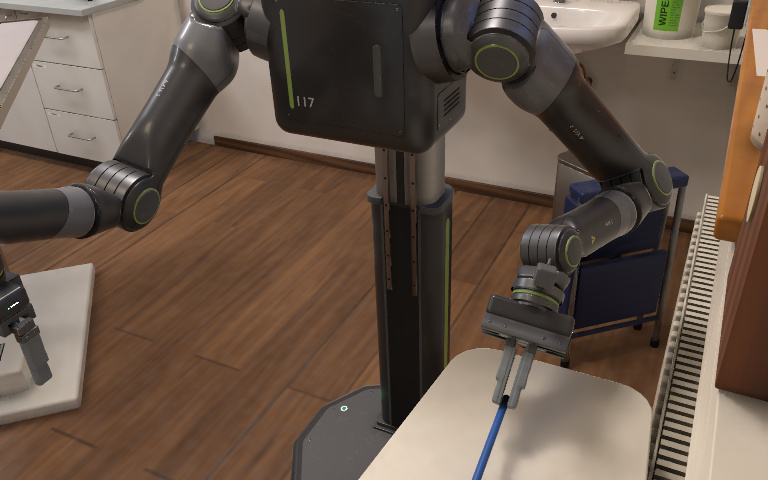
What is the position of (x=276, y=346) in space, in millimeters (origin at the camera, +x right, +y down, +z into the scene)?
(-380, 377, 2423)

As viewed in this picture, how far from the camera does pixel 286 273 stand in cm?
282.1

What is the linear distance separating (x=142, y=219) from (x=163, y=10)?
9.403 feet

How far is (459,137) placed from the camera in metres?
3.271

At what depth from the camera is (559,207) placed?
275.5 centimetres

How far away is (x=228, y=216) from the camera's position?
10.690 feet

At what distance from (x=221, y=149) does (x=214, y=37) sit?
2.960 metres

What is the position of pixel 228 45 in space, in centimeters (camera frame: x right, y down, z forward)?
(-25.0, -31.3, 110.4)

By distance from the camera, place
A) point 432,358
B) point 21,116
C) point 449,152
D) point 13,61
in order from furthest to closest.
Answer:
point 21,116
point 449,152
point 13,61
point 432,358

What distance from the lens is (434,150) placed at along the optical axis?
1.297 m

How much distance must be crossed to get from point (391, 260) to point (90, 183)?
635 mm

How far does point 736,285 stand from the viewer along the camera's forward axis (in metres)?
0.545

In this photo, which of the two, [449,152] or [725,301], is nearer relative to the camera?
[725,301]

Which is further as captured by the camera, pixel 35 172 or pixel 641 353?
pixel 35 172

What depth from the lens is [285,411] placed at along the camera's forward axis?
2.150 m

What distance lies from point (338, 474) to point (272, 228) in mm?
1698

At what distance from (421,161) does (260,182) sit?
7.794 feet

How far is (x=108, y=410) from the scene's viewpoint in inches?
85.87

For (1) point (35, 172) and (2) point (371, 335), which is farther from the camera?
(1) point (35, 172)

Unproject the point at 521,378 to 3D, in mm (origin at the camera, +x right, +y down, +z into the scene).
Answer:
(174, 175, 868)

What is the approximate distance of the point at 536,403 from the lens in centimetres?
94.6

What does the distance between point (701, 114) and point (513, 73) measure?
210.3cm

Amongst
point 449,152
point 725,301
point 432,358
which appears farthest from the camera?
point 449,152
